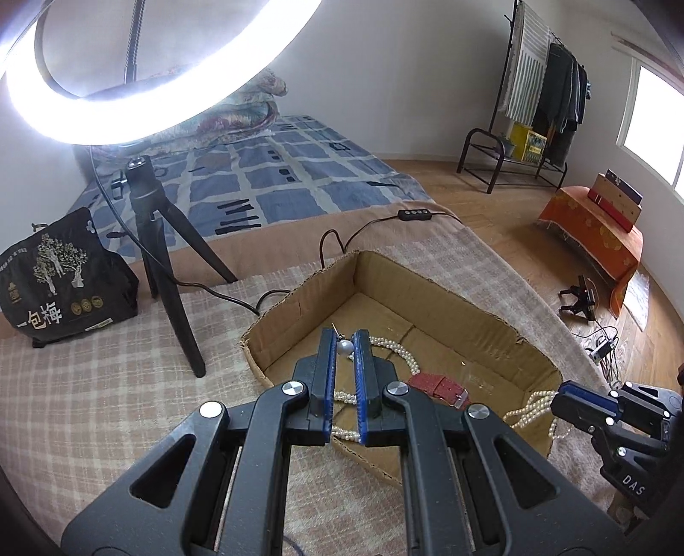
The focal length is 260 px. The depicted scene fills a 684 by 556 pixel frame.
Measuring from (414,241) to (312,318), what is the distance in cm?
23.0

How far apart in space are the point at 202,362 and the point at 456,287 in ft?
1.070

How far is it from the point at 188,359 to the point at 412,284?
240 mm

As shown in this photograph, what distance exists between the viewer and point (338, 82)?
118.4cm

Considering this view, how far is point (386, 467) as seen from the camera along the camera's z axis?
0.170 metres

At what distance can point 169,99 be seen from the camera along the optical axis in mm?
115

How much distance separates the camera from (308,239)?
384mm

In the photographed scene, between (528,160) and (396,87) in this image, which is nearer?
(396,87)

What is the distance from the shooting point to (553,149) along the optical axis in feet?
5.096

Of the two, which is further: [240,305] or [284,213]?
[284,213]

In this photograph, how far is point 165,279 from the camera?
0.187 meters

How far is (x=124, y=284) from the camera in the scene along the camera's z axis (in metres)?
0.234

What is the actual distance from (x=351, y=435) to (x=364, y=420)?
0.148 meters

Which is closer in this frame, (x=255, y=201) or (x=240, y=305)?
(x=240, y=305)

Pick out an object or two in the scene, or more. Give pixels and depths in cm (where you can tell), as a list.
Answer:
- silver ball earring (344, 347): 11.6 cm
- shallow cardboard box (432, 295): 25.8 cm
- black tripod (167, 257): 18.9 cm
- white pearl necklace (398, 349)
- red strap (436, 385): 17.7 cm
- black bag (60, 278)

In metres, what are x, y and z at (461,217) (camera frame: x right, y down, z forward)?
(0.586, -0.263, 1.198)

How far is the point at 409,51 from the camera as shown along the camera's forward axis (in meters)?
1.148

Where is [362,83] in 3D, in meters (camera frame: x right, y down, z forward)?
(0.109, -1.063, 1.229)
